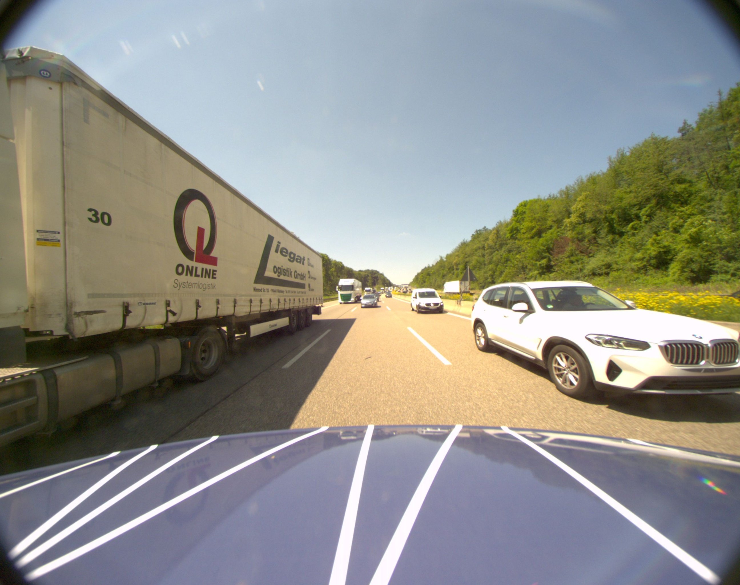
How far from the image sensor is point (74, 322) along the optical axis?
2716 mm

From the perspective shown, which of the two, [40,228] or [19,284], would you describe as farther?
[40,228]

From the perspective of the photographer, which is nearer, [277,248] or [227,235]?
[227,235]

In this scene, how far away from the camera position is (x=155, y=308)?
3.72 meters

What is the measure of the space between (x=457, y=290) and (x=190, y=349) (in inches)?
2678

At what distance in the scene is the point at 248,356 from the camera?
736cm

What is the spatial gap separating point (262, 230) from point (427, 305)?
45.7 feet

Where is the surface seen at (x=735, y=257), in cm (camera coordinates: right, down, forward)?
(3412, -354, 2433)

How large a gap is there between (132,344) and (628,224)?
2765 inches

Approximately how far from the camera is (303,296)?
11.6 metres

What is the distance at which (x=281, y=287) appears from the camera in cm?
888

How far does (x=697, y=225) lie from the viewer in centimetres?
2709

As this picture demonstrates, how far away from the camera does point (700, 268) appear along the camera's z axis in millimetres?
25699

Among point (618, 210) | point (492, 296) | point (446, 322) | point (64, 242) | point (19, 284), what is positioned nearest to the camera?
point (19, 284)

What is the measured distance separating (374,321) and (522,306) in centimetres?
923

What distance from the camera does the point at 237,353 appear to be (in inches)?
304

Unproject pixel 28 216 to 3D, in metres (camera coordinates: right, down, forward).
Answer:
(-3.27, -0.75, 2.48)

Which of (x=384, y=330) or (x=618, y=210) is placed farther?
(x=618, y=210)

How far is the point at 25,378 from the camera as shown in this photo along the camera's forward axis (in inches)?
93.0

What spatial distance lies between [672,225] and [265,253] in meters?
47.5

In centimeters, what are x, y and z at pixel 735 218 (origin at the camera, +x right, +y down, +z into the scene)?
(3443, -729, 2455)

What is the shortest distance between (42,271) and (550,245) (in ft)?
207

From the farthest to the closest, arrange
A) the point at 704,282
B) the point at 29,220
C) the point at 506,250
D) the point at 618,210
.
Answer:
the point at 506,250 > the point at 618,210 > the point at 704,282 > the point at 29,220
